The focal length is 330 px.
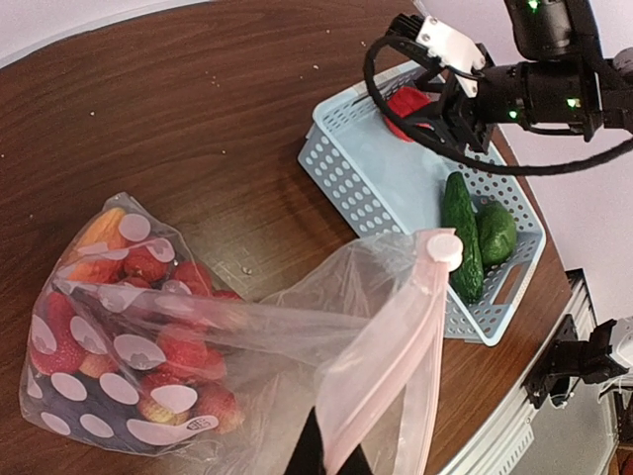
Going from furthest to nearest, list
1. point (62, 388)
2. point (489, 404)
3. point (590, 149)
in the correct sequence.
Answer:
1. point (590, 149)
2. point (489, 404)
3. point (62, 388)

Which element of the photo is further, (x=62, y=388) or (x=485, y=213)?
(x=485, y=213)

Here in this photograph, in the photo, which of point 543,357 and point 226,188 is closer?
point 226,188

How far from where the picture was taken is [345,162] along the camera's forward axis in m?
0.289

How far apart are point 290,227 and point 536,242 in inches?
12.71

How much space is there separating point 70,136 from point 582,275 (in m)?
0.890

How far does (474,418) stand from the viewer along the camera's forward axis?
38.1 centimetres

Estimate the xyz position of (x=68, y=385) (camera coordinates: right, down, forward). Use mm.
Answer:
(-167, 90, 159)

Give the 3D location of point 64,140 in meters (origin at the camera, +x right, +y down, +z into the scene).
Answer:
(-0.265, -0.109, 0.255)

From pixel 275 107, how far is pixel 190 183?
13.5cm

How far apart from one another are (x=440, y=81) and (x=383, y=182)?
0.461 feet

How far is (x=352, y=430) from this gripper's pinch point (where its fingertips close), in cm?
2.3

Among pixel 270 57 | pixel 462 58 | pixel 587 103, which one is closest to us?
pixel 587 103

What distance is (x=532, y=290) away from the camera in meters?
0.481

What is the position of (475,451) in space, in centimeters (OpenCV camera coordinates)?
(20.9, 28.4, 37.1)

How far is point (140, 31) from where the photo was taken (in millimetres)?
308

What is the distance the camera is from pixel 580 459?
1.570 feet

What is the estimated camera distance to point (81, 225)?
25.2 centimetres

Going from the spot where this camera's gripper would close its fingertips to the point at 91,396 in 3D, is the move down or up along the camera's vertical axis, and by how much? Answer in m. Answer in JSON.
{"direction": "down", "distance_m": 0.044}

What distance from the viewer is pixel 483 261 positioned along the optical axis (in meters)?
0.397

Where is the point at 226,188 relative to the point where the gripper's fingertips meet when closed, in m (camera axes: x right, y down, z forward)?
(-0.098, -0.111, 0.224)

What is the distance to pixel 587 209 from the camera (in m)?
0.502

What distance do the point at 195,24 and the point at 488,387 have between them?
24.62 inches

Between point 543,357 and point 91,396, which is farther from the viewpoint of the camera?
point 543,357

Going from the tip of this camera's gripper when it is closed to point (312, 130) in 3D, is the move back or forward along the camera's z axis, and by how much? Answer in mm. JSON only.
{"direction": "forward", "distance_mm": 198}

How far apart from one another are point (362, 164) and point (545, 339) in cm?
43.5

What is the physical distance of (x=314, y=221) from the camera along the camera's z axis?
13.68 inches
